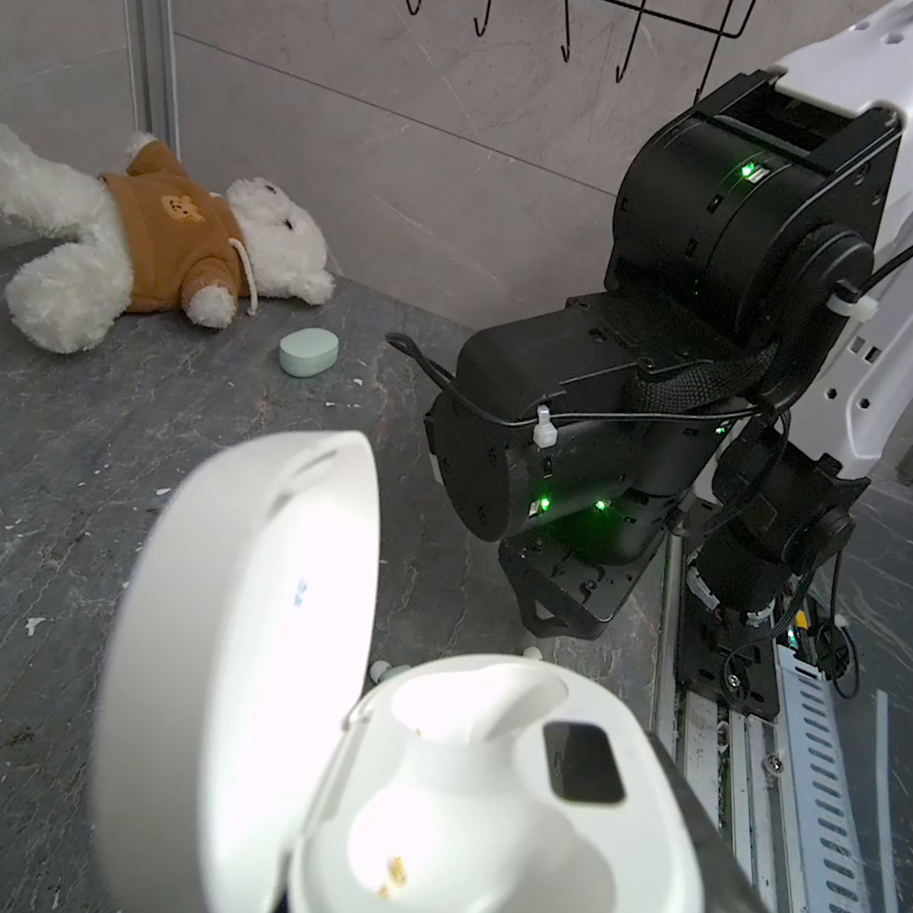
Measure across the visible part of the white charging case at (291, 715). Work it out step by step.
Actual span ≈ 6.2 cm
Endpoints: (98, 715), (632, 715)
Span in the image = 632 - 98 = 534 px
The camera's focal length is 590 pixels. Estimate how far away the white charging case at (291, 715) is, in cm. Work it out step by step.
Depth = focal length * actual span / span in the image = 590 * 6.2 / 534 = 6.9 cm
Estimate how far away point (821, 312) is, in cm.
18.9
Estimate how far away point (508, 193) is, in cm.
68.9
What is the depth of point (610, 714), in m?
0.08
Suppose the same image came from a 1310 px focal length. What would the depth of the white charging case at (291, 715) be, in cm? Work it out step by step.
Depth = focal length * actual span / span in the image = 1310 * 6.2 / 534 = 15.2 cm
